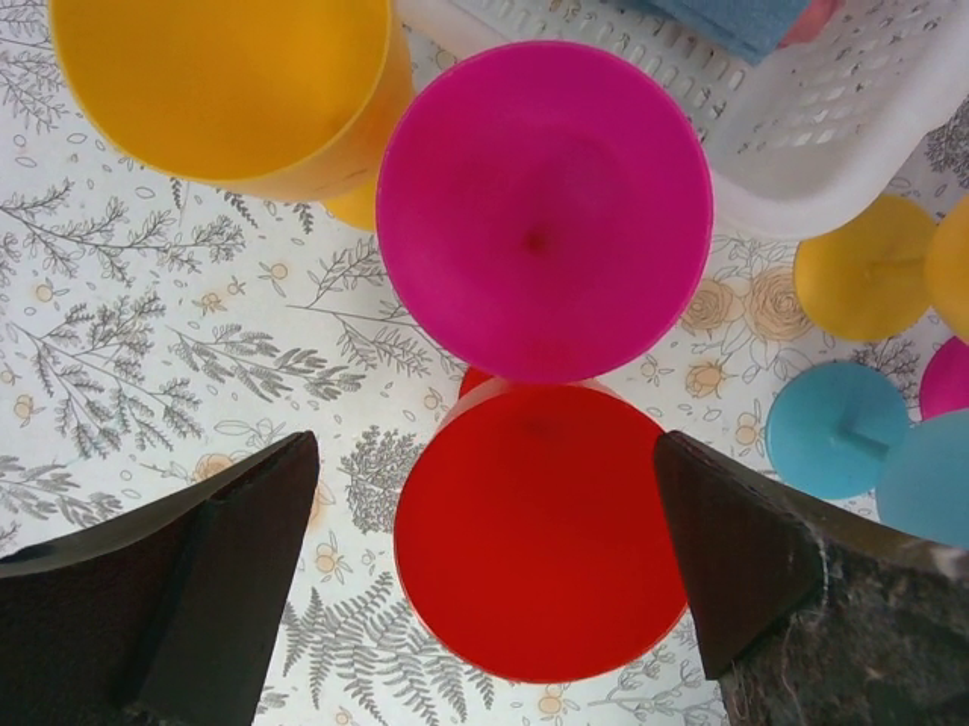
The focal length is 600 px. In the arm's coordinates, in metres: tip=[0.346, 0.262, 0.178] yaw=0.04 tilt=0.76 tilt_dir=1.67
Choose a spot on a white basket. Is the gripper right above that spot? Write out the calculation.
White basket: at (806, 132)
Where the gripper would land: (488, 440)
Error right in the picture ≈ 0.119 m
Error up in the picture ≈ 0.102 m
Picture right, in the arm's axes = (cos(yaw), sin(yaw)) = (cos(0.04), sin(0.04)) = (0.999, 0.040)
Picture up, in the arm's axes = (-sin(yaw), cos(yaw)) = (-0.040, 0.999)
Move = error right × picture right + error up × picture up = 0.119 × (0.999, 0.040) + 0.102 × (-0.040, 0.999) = (0.115, 0.107) m
New position = tip + move = (0.346, 0.262) + (0.115, 0.107) = (0.461, 0.369) m
Distance to move = √(0.115² + 0.107²) = 0.157 m
Lined up (within 0.02 m)? 0.157 ≥ 0.02, so no
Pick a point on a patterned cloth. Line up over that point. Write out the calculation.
Patterned cloth: at (190, 324)
Where the gripper would land: (488, 440)
Error right in the picture ≈ -0.175 m
Error up in the picture ≈ 0.023 m
Picture right, in the arm's axes = (cos(yaw), sin(yaw)) = (cos(0.04), sin(0.04)) = (0.999, 0.040)
Picture up, in the arm's axes = (-sin(yaw), cos(yaw)) = (-0.040, 0.999)
Move = error right × picture right + error up × picture up = -0.175 × (0.999, 0.040) + 0.023 × (-0.040, 0.999) = (-0.176, 0.016) m
New position = tip + move = (0.346, 0.262) + (-0.176, 0.016) = (0.170, 0.278) m
Distance to move = √((-0.176)² + 0.016²) = 0.177 m
Lined up to begin with (within 0.02 m)? 0.177 ≥ 0.02, so no
